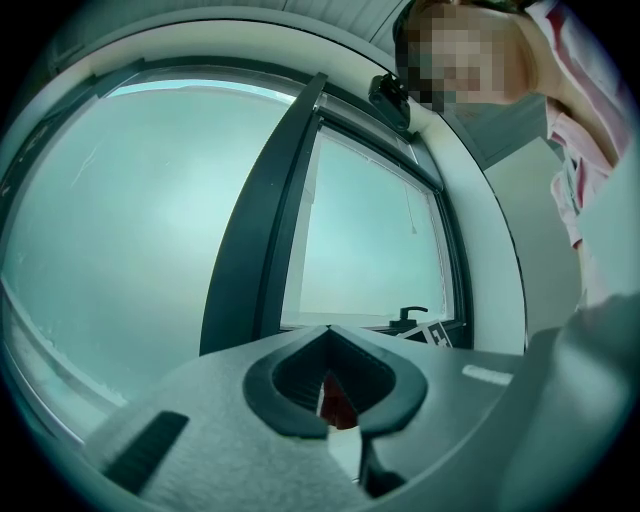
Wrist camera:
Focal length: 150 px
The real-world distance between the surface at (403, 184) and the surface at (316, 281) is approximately 0.72 m.
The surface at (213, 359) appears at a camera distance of 0.06 m.
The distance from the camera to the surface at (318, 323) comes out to 0.36 m.
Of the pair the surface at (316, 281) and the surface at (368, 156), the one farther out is the surface at (368, 156).
